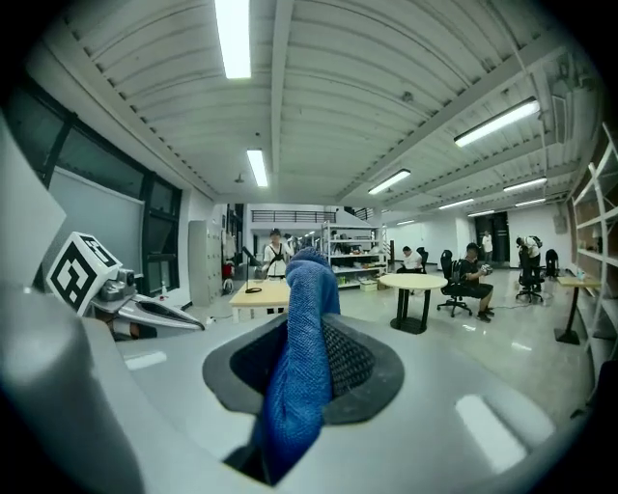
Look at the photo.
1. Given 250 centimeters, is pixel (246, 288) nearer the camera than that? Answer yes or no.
yes
